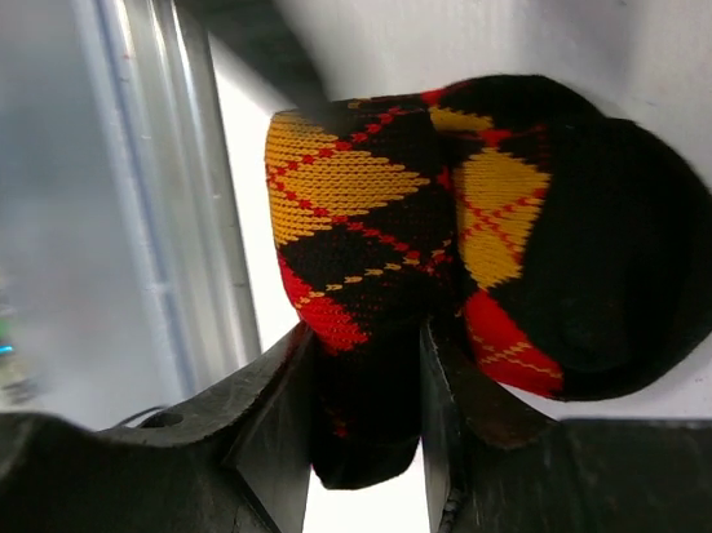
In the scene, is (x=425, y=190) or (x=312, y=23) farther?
(x=312, y=23)

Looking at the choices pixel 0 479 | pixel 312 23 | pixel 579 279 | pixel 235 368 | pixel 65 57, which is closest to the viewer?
pixel 0 479

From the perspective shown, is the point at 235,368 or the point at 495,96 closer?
the point at 495,96

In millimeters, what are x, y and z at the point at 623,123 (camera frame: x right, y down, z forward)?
(56, -30, 102)

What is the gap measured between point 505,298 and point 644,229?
3.3 centimetres

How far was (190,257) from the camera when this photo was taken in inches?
10.35

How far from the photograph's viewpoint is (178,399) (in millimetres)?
322

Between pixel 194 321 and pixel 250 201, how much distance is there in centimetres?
9.5

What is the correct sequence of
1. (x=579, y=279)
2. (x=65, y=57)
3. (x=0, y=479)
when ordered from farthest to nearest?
1. (x=65, y=57)
2. (x=579, y=279)
3. (x=0, y=479)

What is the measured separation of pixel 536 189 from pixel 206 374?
23.4 centimetres

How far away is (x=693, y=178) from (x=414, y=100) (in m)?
0.062

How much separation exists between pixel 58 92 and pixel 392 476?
1.022 ft

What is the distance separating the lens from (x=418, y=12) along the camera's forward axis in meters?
0.136

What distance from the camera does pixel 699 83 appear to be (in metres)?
0.096

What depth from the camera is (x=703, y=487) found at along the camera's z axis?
3.0cm

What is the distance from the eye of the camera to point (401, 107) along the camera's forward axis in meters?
0.113

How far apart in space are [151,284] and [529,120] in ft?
0.814

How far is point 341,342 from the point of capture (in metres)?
0.122

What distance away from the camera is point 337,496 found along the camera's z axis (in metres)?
0.237

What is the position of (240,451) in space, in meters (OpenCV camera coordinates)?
(-0.015, 0.025, 0.069)

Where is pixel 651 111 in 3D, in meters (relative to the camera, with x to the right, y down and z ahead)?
(0.063, -0.033, 0.103)

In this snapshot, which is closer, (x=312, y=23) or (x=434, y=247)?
(x=434, y=247)

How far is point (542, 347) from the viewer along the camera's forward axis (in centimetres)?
11.4
